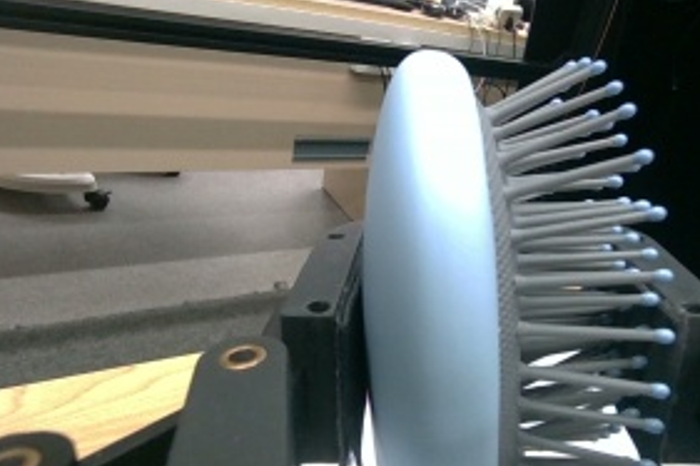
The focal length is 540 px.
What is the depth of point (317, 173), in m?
2.208
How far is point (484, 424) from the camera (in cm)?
7.0
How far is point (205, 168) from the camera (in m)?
1.291
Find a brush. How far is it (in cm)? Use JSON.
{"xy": [506, 285], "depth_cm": 7.4}
